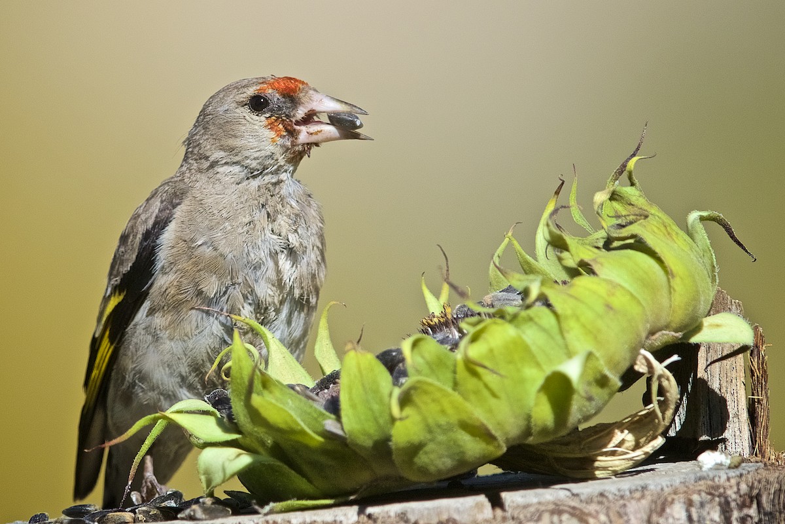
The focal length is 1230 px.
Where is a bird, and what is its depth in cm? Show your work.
Position in the image: (209, 268)
Endpoints: (83, 497), (306, 82)
Apparent size = √((306 − 83)² + (497 − 82)²) = 471 px
Physical size ≈ 10.8 cm
Depth = focal length × physical size / apparent size = 1230 × 10.8 / 471 = 28.2 cm
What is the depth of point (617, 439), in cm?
18.0
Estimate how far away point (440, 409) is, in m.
0.162
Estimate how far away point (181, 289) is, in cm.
26.9
